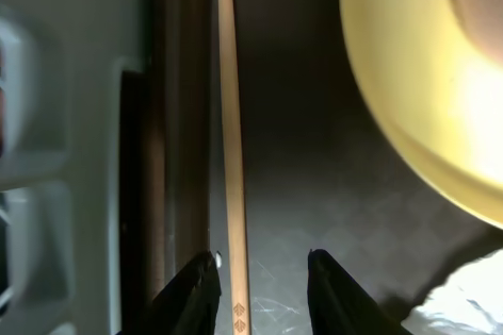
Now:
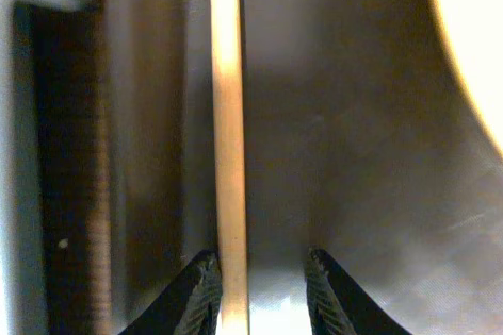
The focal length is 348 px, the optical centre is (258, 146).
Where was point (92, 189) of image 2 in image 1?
[149, 186]
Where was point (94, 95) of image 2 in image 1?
[152, 124]
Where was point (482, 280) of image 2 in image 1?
[405, 235]
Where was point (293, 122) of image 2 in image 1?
[279, 138]
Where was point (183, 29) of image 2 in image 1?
[208, 82]
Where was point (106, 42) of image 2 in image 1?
[160, 91]
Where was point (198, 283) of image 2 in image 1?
on the gripper
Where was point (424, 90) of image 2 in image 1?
[359, 115]
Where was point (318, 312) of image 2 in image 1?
on the gripper
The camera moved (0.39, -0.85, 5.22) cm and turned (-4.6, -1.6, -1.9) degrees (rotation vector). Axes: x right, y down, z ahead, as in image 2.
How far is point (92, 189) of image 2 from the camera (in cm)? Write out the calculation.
Same point in image 1: (149, 186)
Lens distortion: small
Corrected for the turn = (149, 186) rotated by (4.6, 1.6, 1.9) degrees = (159, 154)
Disparity in x = 159 − 92 = 67 px
Pixels from centre = 159 − 258 = -99 px
Depth = (focal length × move right − pixels from centre × move ahead) ÷ disparity = (348 × 0.39 − (-99) × 5.22) ÷ 67 = (135.72 − (-516.78)) ÷ 67 = 652.5 ÷ 67 = 9.7 cm
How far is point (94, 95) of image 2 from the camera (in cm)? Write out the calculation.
Same point in image 1: (152, 124)
Lens distortion: small
Corrected for the turn = (152, 124) rotated by (4.6, 1.6, 1.9) degrees = (163, 93)
Disparity in x = 163 − 94 = 69 px
Pixels from centre = 163 − 258 = -95 px
Depth = (focal length × move right − pixels from centre × move ahead) ÷ disparity = (348 × 0.39 − (-95) × 5.22) ÷ 69 = (135.72 − (-495.9)) ÷ 69 = 631.62 ÷ 69 = 9.2 cm
